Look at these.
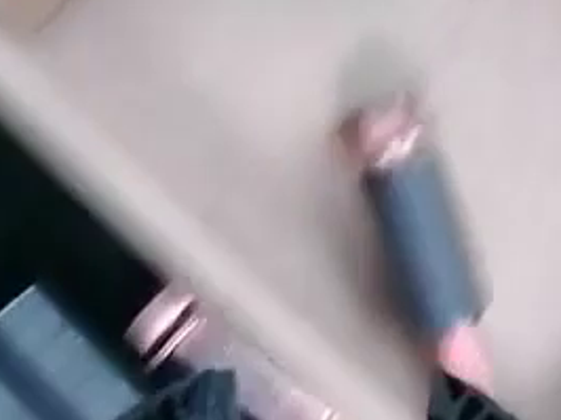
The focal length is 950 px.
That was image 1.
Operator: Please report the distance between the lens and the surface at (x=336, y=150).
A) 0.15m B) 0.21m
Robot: B)
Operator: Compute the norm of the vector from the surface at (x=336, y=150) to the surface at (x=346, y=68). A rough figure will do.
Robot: 0.02m
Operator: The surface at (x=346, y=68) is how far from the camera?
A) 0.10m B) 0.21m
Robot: B)
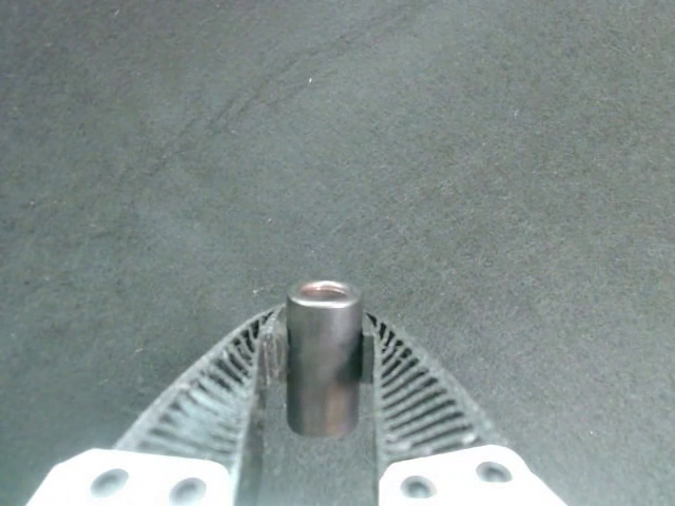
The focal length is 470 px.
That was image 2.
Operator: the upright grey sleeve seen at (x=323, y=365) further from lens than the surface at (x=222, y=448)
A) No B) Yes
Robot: B)
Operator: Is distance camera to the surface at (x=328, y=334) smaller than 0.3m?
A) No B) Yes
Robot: B)
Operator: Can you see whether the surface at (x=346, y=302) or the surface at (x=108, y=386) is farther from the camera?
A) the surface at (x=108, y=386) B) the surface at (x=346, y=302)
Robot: A)
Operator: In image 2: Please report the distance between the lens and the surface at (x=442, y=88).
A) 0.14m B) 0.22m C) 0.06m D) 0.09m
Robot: B)
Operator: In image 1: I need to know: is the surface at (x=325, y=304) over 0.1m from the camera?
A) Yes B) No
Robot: A)
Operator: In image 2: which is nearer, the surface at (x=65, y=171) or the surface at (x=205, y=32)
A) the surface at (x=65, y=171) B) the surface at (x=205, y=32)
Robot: A)
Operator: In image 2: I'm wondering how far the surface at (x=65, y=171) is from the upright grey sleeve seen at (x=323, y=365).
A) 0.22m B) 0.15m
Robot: B)
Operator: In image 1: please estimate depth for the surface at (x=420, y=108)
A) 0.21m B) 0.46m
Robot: A)
